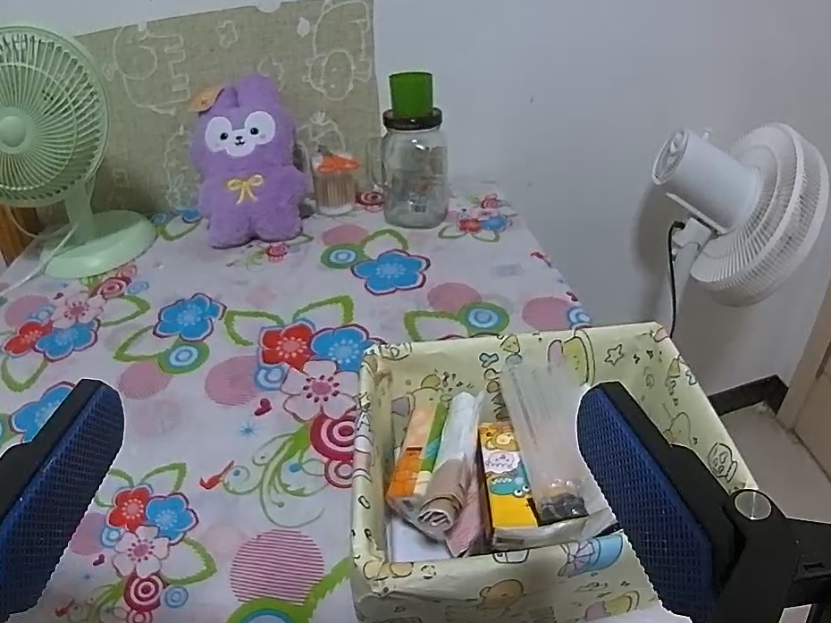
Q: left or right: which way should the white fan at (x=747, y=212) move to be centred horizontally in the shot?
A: left
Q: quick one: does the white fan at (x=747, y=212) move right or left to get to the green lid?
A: left
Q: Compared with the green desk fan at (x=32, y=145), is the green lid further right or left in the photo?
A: right
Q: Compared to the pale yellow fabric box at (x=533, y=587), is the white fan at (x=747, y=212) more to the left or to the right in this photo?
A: right
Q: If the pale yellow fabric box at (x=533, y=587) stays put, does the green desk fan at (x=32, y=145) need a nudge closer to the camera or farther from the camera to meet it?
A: closer
